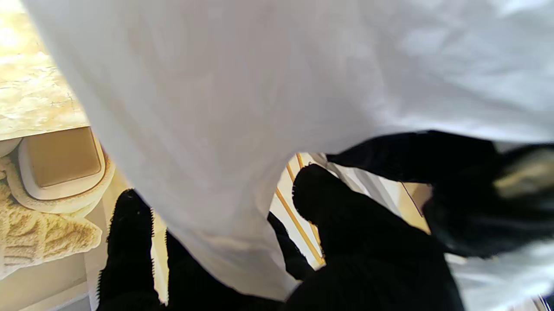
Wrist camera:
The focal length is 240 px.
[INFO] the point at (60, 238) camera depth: 31cm
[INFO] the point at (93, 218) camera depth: 34cm
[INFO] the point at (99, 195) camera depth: 36cm
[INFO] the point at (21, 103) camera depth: 29cm
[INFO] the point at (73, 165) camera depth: 36cm
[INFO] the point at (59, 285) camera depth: 29cm
